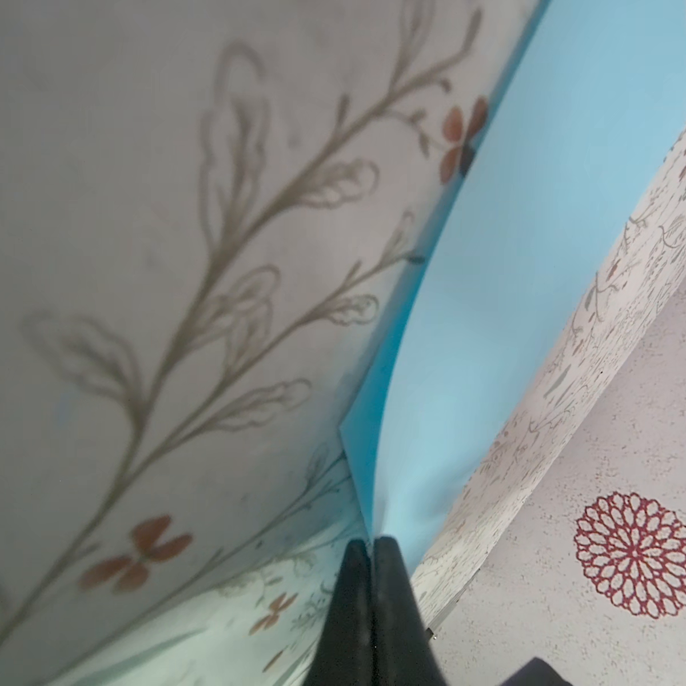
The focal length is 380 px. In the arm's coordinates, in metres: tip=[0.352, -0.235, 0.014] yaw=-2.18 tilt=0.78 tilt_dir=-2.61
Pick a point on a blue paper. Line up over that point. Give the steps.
Blue paper: at (587, 120)
Where the gripper would land: (336, 517)
Gap right in the picture: about 0.073 m
Gap up in the picture: about 0.078 m
Picture right, in the arm's axes = (cos(yaw), sin(yaw)) = (cos(-2.18), sin(-2.18)) = (-0.572, -0.820)
Picture up, in the arm's axes = (-sin(yaw), cos(yaw)) = (0.820, -0.572)
Move = gap right * picture right + gap up * picture up = 0.073 * (-0.572, -0.820) + 0.078 * (0.820, -0.572) = (0.022, -0.104) m
Target = tip + move = (0.352, -0.235) + (0.022, -0.104) = (0.374, -0.339) m
Distance to move = sqrt(0.022^2 + (-0.104)^2) = 0.106 m
Lined up before moving (within 0.02 m)? 0.106 >= 0.02, so no
